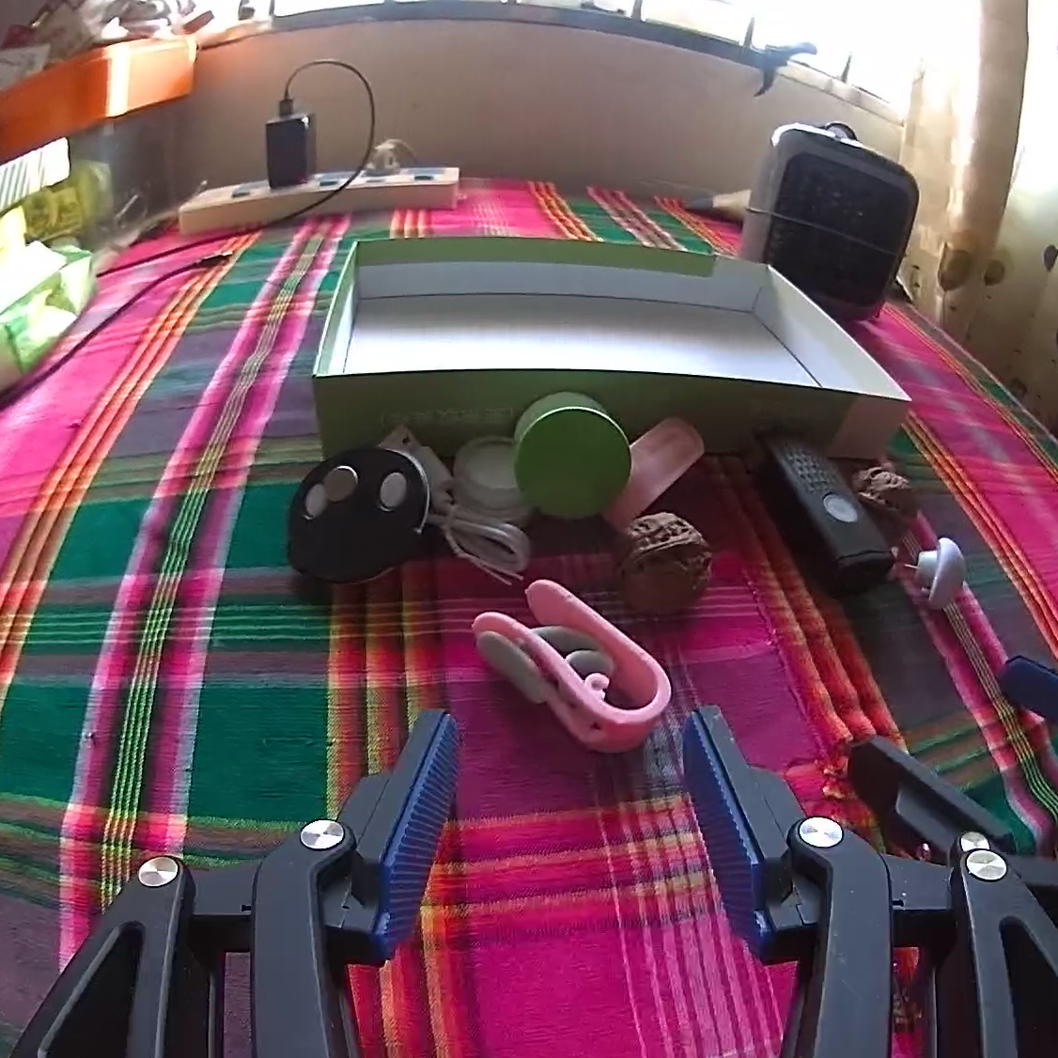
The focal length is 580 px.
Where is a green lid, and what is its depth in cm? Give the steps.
Location: (572, 458)
Edges: (515, 455), (630, 455)
Apparent size = 630 - 515 = 115 px
True size ~ 3.2 cm
Depth = focal length * true size / apparent size = 580 * 3.2 / 115 = 16.1 cm
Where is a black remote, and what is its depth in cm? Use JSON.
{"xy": [813, 501], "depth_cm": 17.7}
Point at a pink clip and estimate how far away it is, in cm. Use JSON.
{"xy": [578, 700], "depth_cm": 12.7}
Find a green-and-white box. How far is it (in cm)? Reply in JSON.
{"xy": [442, 335], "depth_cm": 24.8}
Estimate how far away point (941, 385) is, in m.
0.33
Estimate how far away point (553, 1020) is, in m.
0.09
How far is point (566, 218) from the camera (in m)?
0.42
